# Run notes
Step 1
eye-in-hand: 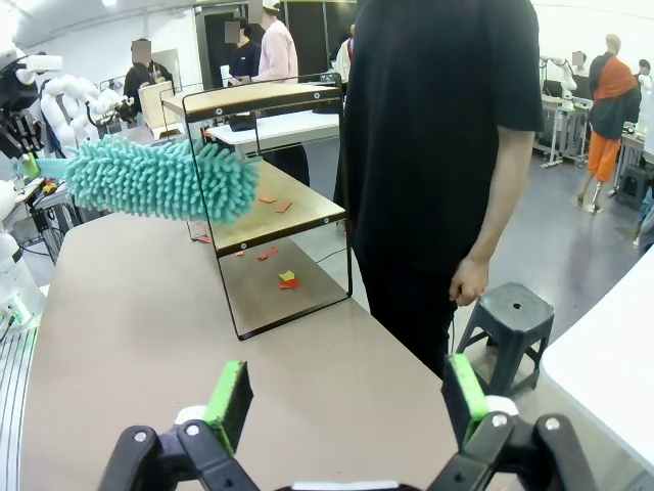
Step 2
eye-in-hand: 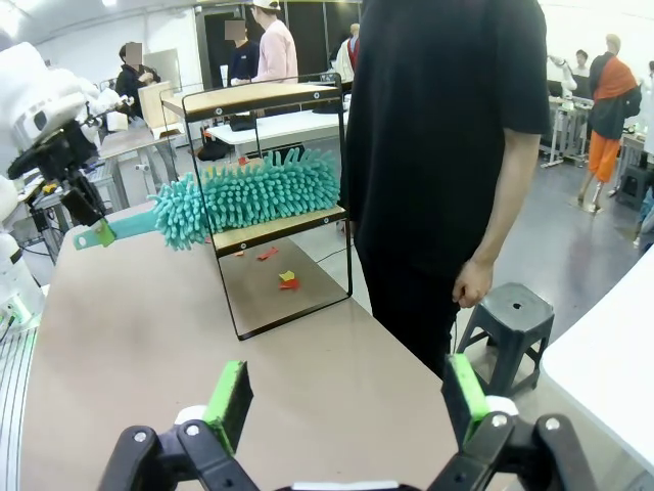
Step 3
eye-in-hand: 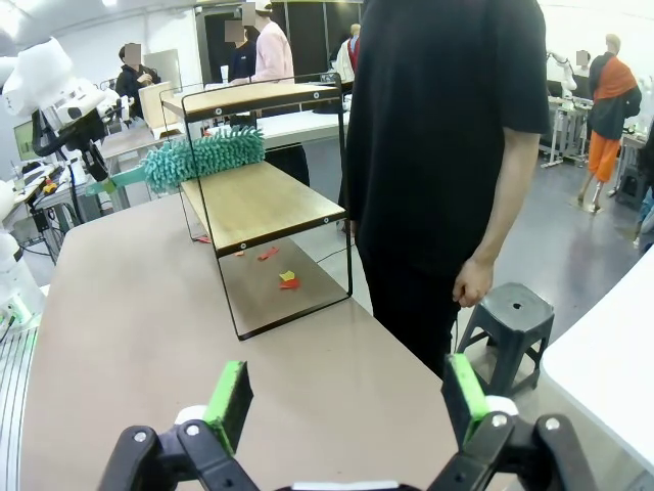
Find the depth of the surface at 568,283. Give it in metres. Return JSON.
{"answer_m": 1.87}
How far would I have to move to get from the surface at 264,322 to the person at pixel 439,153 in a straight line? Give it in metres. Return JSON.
{"answer_m": 0.39}
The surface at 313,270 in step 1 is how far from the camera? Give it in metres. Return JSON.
{"answer_m": 0.71}
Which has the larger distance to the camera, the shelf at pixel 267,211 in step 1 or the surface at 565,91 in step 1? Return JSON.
{"answer": "surface at 565,91 in step 1"}
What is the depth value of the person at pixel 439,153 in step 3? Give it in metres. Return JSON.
{"answer_m": 0.55}
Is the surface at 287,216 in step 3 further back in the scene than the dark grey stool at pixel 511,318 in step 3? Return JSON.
{"answer": false}
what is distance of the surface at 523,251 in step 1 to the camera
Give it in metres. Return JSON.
{"answer_m": 2.21}
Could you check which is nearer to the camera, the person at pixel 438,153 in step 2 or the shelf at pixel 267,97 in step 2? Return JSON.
{"answer": "shelf"}
